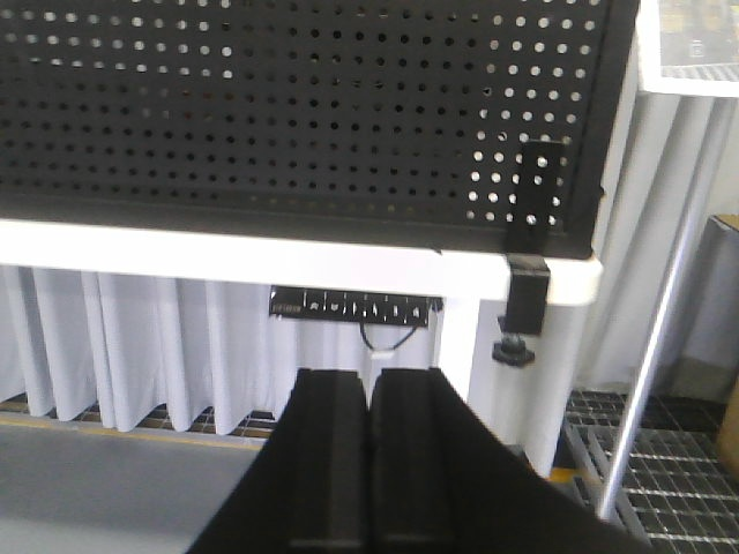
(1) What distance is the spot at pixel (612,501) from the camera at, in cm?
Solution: 87.0
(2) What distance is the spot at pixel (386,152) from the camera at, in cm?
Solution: 44.4
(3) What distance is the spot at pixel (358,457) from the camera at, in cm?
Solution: 8.7
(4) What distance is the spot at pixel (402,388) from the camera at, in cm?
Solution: 10.8
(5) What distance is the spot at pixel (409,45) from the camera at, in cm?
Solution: 41.3
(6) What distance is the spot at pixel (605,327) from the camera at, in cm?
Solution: 140.7
